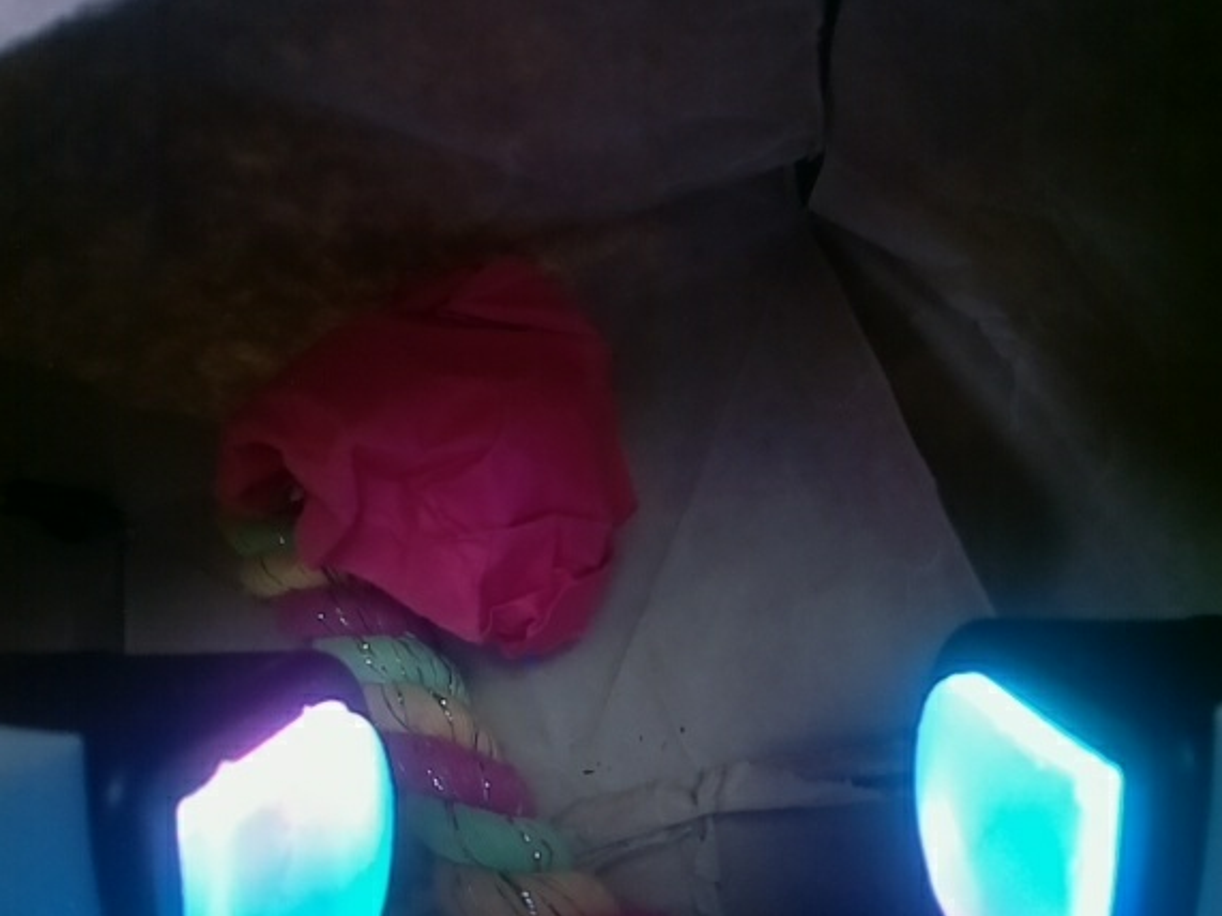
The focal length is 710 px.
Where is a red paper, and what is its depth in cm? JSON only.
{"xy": [444, 431], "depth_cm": 9.0}
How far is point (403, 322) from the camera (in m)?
0.099
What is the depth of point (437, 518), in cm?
9.1
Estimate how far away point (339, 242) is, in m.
0.116
